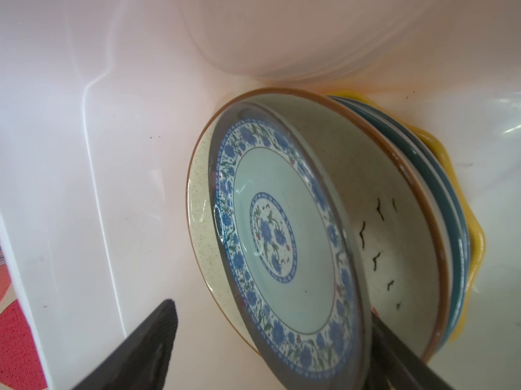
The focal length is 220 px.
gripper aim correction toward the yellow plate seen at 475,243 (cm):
right: 11, then up: 2
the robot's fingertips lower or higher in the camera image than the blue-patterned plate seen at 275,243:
lower
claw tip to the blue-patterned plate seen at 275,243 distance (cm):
4
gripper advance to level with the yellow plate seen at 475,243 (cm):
2
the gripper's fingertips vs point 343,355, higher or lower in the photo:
higher
